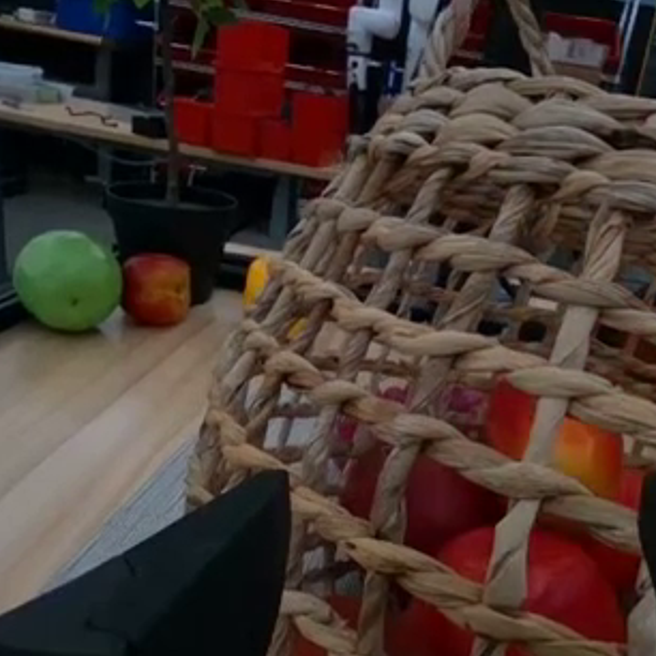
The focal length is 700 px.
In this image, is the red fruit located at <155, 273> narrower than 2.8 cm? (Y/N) N
